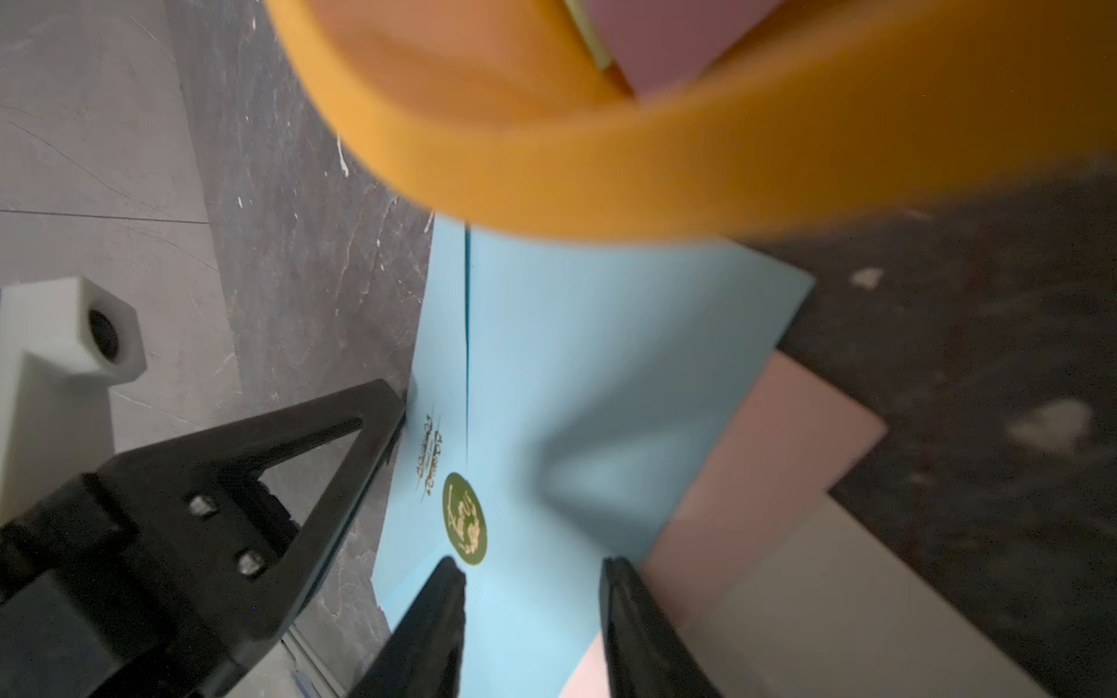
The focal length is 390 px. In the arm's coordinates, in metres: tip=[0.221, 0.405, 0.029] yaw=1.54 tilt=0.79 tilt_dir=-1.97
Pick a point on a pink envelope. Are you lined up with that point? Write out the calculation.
Pink envelope: pixel (800, 432)
Where the gripper would land if it went straight down: (584, 537)
Gap right in the image ≈ 0.046 m
Gap up in the image ≈ 0.041 m
Image right, in the arm's axes = (cos(yaw), sin(yaw)) = (cos(1.54), sin(1.54)) = (0.031, 1.000)
Image up, in the arm's axes = (-sin(yaw), cos(yaw)) = (-1.000, 0.031)
Move = gap right × image right + gap up × image up = 0.046 × (0.031, 1.000) + 0.041 × (-1.000, 0.031) = (-0.040, 0.047) m
New position = tip + move = (0.221, 0.405) + (-0.040, 0.047) = (0.181, 0.452) m
Length of the move = √((-0.040)² + 0.047²) = 0.062 m
Lined up (within 0.02 m)? 0.062 ≥ 0.02, so no
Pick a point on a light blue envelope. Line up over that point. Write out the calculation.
Light blue envelope: pixel (622, 342)
Where the gripper would land if it went straight down: (584, 537)
Gap right in the image ≈ 0.009 m
Gap up in the image ≈ 0.052 m
Image right, in the arm's axes = (cos(yaw), sin(yaw)) = (cos(1.54), sin(1.54)) = (0.031, 1.000)
Image up, in the arm's axes = (-sin(yaw), cos(yaw)) = (-1.000, 0.031)
Move = gap right × image right + gap up × image up = 0.009 × (0.031, 1.000) + 0.052 × (-1.000, 0.031) = (-0.052, 0.011) m
New position = tip + move = (0.221, 0.405) + (-0.052, 0.011) = (0.169, 0.416) m
Length of the move = √((-0.052)² + 0.011²) = 0.053 m
Already lined up (within 0.02 m)? 0.053 ≥ 0.02, so no
